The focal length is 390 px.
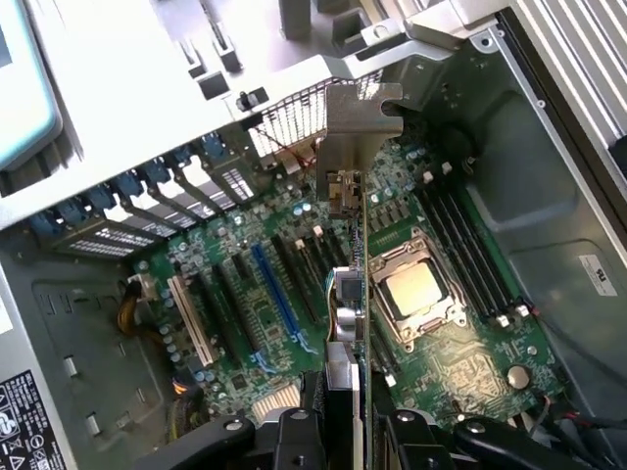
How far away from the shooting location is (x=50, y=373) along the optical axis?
22.0 centimetres

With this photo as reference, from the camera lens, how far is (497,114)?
0.889ft

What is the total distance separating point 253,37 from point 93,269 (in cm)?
28.6

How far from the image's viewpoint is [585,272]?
263 mm

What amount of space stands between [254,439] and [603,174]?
9.40 inches

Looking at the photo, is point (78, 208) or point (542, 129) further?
point (78, 208)

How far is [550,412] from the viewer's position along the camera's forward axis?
1.062ft

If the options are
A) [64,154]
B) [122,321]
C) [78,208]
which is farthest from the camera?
[64,154]

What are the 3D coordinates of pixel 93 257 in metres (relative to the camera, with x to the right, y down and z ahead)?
(-0.183, 0.015, 0.319)

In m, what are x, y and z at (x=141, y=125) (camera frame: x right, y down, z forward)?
(-0.181, -0.121, 0.406)

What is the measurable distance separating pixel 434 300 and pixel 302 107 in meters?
0.208

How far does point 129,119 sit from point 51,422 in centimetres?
30.6

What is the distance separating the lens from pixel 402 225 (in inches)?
14.58

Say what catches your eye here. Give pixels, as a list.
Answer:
- gpu [348,295]

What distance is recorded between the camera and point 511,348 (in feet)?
1.165

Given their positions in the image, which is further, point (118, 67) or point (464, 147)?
point (118, 67)

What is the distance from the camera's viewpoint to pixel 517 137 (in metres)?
0.259

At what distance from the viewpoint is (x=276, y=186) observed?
37.8cm
